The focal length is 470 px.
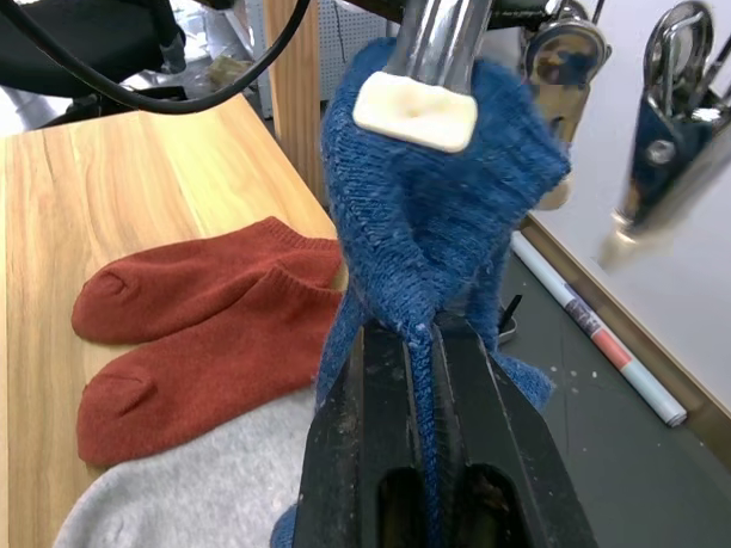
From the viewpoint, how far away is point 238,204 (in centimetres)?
41.5

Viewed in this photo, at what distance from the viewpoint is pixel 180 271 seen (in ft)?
1.102

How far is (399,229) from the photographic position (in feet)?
0.282

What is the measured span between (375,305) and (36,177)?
0.477m

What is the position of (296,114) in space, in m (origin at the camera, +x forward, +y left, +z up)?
(0.458, 0.068, 0.157)

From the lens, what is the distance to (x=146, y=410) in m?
0.259

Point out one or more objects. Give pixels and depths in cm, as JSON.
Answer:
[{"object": "metal clip", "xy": [418, 106], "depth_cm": 9.3}, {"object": "pen", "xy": [595, 334], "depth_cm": 118.5}]

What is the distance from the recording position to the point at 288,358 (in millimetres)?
293

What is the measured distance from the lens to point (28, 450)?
268 mm

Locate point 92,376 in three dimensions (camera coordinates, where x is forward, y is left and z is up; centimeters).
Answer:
(29.6, 17.4, -6.6)

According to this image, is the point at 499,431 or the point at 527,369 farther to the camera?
the point at 527,369

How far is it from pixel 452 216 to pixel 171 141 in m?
0.455

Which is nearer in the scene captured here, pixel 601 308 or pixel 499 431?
pixel 499 431

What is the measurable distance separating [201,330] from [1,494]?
13.2 cm

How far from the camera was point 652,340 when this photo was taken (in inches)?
42.54

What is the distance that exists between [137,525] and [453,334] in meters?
0.222

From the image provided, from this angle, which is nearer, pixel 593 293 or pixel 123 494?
pixel 123 494

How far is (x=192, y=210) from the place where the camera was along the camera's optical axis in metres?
0.408
